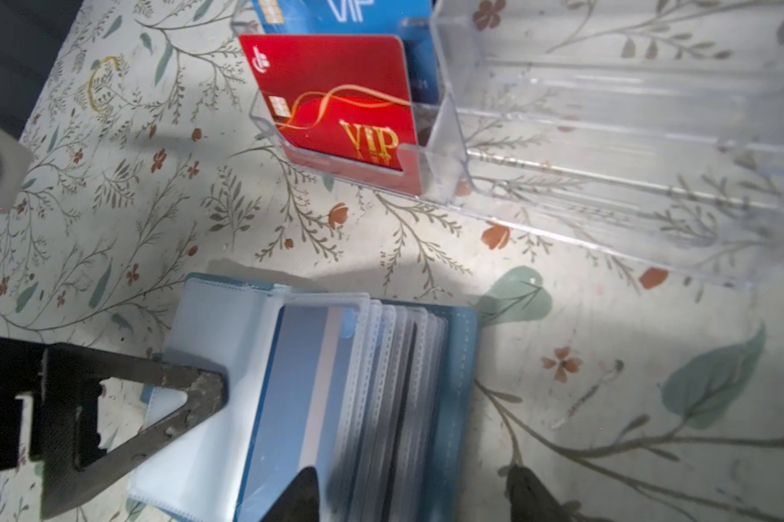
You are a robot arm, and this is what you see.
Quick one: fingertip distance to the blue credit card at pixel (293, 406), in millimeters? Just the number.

52

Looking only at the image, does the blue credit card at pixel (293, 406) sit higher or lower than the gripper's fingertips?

higher

